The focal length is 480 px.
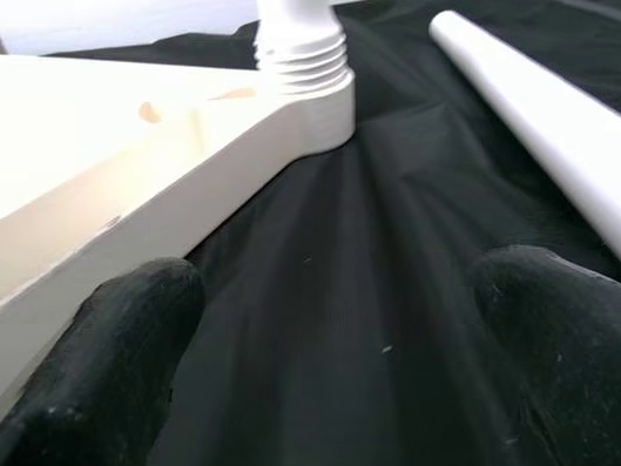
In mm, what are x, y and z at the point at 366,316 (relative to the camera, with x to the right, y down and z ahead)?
(21, 31, 178)

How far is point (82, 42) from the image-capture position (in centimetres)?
50.2

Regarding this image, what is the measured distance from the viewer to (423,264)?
19.3 cm

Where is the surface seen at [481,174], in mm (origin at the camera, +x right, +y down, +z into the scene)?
(87, -30, 241)

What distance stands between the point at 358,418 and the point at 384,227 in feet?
0.32

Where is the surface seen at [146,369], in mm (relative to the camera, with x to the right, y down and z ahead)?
(-25, 21, 73)

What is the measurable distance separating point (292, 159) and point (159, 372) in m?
0.22

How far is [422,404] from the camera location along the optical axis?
0.471ft

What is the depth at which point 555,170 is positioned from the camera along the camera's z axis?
196mm

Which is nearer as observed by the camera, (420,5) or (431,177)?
(431,177)

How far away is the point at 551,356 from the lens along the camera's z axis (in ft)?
0.25

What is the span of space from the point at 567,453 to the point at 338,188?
7.73 inches

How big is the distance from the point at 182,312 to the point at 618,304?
0.237ft

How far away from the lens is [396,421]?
0.460ft

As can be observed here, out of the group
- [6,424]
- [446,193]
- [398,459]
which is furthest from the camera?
[446,193]

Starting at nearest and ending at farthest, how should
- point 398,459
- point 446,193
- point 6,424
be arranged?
point 6,424 < point 398,459 < point 446,193

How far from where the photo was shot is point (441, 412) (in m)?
0.14

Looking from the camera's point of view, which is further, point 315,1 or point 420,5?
point 420,5

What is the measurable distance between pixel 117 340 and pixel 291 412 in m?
0.09

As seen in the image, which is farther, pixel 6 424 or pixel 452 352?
pixel 452 352

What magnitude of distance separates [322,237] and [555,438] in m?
0.15

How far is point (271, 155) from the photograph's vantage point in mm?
263

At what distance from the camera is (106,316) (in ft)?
0.24
